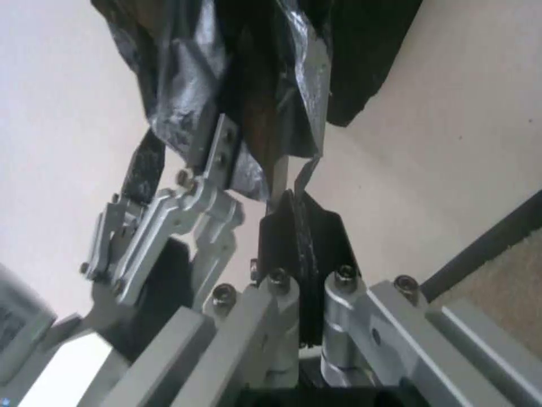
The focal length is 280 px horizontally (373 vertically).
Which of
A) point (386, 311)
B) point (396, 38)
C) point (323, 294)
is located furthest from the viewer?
point (396, 38)

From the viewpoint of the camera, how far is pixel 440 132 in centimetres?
41.7

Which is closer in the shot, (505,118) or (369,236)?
(505,118)

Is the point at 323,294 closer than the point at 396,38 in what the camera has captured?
Yes

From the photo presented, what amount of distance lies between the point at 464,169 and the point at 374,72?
0.253 metres

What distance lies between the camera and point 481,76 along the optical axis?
0.365 meters

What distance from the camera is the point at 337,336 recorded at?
3.84 inches

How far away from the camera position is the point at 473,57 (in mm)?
352

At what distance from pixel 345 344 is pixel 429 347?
37 mm

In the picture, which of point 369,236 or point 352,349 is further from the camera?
point 369,236

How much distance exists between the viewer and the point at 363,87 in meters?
0.328

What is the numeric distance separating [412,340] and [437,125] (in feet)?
1.376

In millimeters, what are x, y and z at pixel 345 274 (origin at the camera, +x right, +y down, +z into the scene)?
(27, 20, 100)

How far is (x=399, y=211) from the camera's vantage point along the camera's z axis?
1.694 feet

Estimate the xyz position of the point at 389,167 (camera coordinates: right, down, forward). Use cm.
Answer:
(19.6, -4.5, 45.9)

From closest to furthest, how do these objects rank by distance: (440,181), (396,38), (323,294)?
1. (323,294)
2. (396,38)
3. (440,181)

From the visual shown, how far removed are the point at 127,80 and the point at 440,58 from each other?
42.2 cm

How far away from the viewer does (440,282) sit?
634mm

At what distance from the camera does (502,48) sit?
344 millimetres

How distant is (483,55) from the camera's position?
350mm

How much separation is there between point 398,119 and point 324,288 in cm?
36.7

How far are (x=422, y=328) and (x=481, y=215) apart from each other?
1.860 ft

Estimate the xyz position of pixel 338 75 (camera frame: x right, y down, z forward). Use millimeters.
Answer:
(77, -110, 317)
